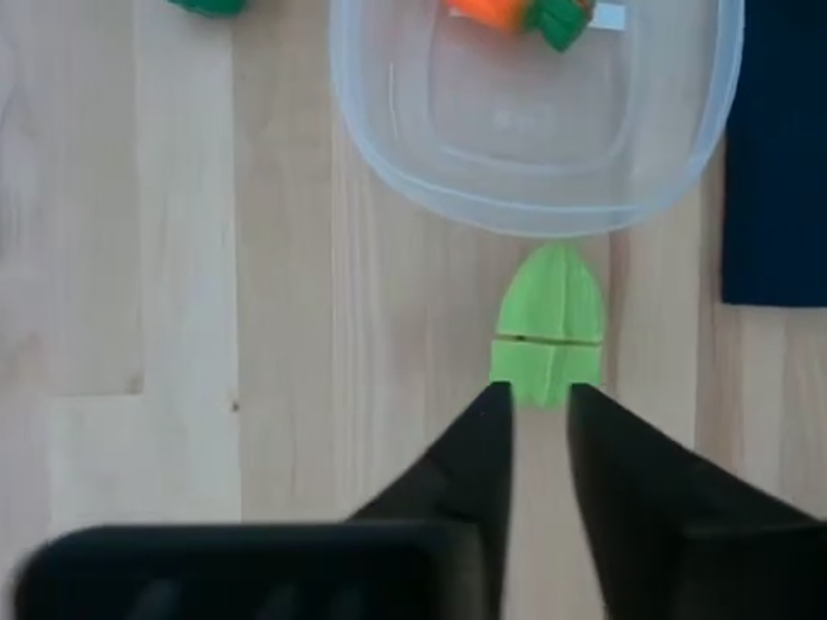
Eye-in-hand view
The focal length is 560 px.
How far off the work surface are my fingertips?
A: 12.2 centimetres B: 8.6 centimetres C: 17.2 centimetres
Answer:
C: 17.2 centimetres
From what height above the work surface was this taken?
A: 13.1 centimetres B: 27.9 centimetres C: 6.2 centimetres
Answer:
B: 27.9 centimetres
